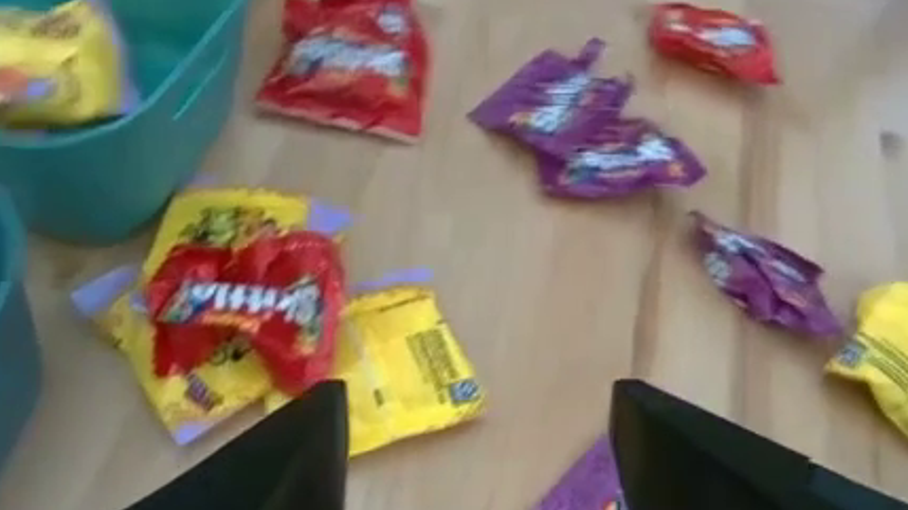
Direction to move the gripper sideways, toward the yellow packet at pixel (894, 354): right.
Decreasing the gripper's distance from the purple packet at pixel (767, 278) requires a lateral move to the right.
